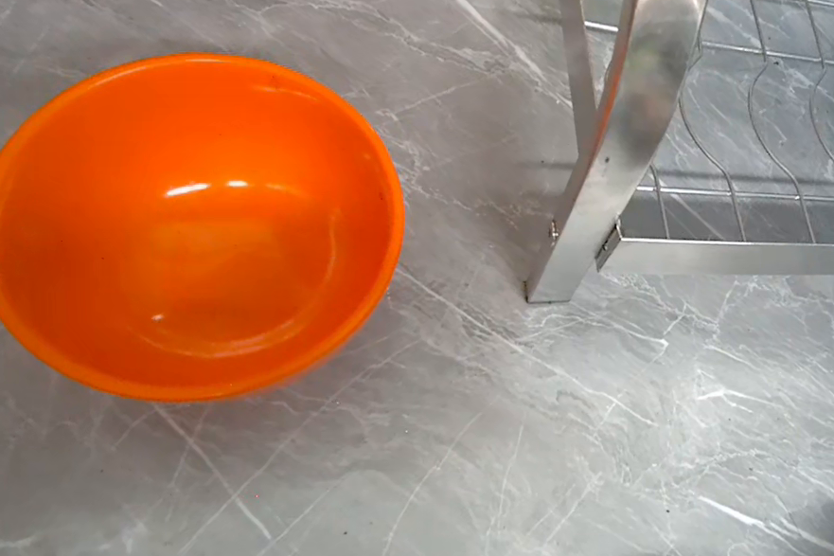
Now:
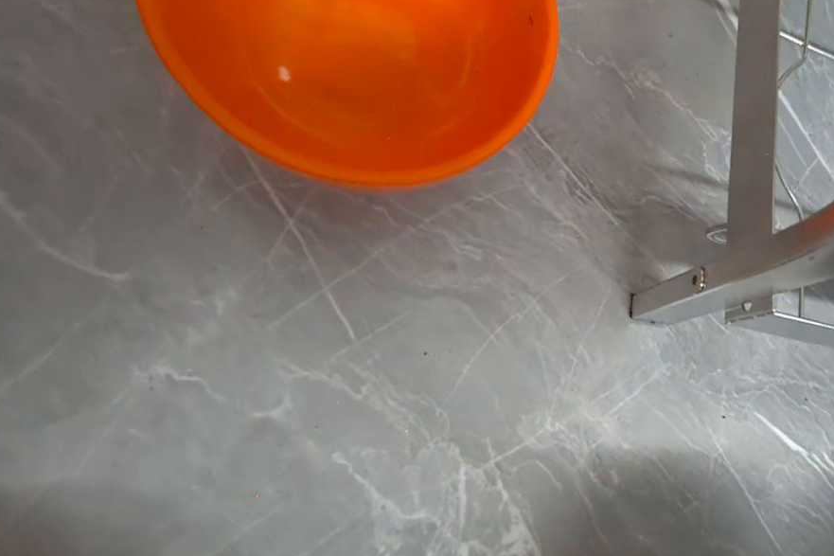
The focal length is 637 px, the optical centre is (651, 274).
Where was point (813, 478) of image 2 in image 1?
[776, 548]
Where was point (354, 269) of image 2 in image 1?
[261, 469]
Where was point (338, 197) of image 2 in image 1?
[235, 404]
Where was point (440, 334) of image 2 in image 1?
[358, 509]
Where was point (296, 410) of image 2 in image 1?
out of view
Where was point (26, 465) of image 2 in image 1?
out of view
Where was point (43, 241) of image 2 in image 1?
out of view
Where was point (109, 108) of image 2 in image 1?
out of view
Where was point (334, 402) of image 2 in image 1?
out of view
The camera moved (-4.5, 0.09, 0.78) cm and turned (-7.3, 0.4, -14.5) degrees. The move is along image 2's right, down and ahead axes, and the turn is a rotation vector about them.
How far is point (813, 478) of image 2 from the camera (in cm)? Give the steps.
In image 1: (776, 548)
Lens distortion: small, but non-square pixels can throw off triangulation
Estimated depth ≈ 28.3 cm
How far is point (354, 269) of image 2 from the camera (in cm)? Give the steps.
In image 1: (261, 469)
Lens distortion: small, but non-square pixels can throw off triangulation
Estimated depth ≈ 21.9 cm
